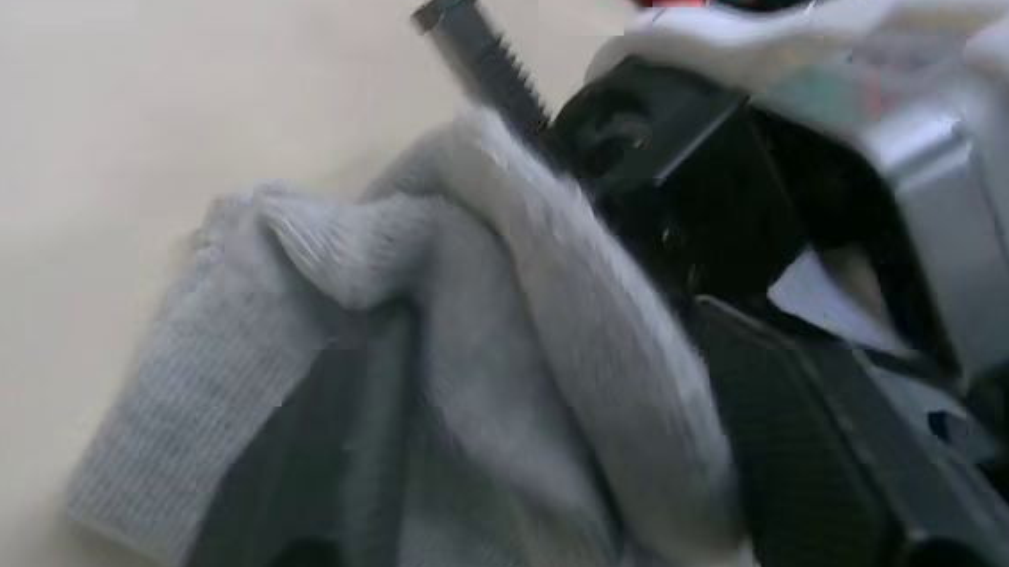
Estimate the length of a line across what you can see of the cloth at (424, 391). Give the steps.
Actual span ≈ 8.4 cm
Endpoints: (189, 266), (729, 555)
Apparent span = √((729 − 189)² + (555 − 266)²) = 612 px
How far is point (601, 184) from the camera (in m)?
0.11
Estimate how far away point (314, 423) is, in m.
0.07
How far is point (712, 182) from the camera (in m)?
0.11
